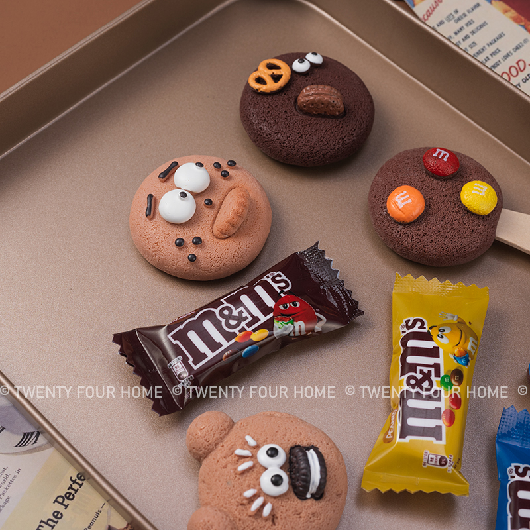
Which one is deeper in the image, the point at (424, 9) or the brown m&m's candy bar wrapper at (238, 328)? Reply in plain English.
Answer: That's the point at (424, 9).
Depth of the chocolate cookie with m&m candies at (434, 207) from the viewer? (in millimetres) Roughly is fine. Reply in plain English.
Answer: Estimated at 334 millimeters.
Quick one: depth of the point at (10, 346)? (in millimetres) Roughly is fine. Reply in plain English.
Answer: Depth: 322 millimeters.
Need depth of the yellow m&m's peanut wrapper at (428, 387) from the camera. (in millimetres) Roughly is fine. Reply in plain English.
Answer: Somewhere near 305 millimeters.
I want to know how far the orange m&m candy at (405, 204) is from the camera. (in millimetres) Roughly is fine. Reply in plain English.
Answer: That's 330 millimeters.
